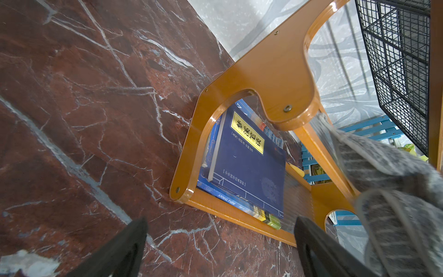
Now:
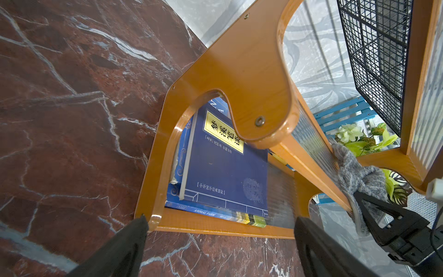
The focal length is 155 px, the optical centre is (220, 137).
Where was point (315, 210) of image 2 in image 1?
[333, 232]
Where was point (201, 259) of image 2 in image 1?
[219, 244]
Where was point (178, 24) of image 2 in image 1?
[212, 40]
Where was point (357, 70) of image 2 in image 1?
[380, 87]
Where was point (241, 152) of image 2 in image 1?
[261, 153]
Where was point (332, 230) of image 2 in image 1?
hidden
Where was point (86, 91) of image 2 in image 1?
[142, 86]
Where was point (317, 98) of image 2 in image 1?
[338, 115]
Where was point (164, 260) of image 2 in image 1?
[189, 234]
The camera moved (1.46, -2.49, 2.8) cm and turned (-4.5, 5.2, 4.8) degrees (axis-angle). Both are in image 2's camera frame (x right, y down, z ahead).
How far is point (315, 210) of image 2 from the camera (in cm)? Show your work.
In image 1: (333, 232)
Lens distortion: small, but non-square pixels can throw off triangulation
Estimated depth ≈ 67.6 cm
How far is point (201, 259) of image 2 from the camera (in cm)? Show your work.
In image 1: (219, 244)
Lens distortion: small, but non-square pixels can throw off triangulation
Estimated depth ≈ 20.3 cm
